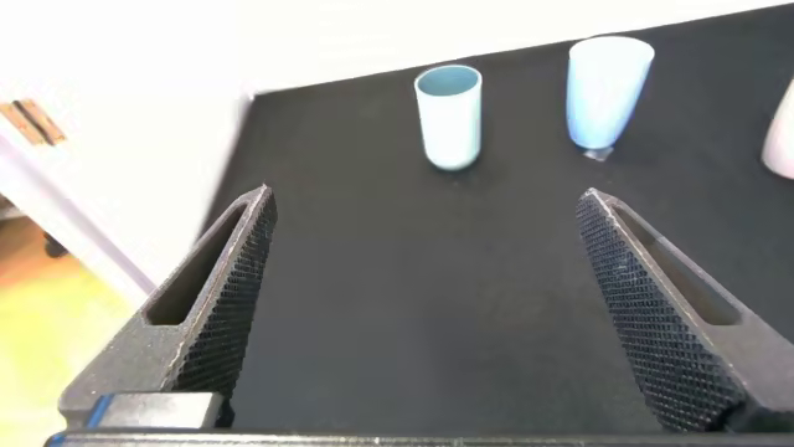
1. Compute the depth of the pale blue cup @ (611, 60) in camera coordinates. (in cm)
43.0 cm.
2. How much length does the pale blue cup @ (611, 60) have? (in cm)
11.7 cm.
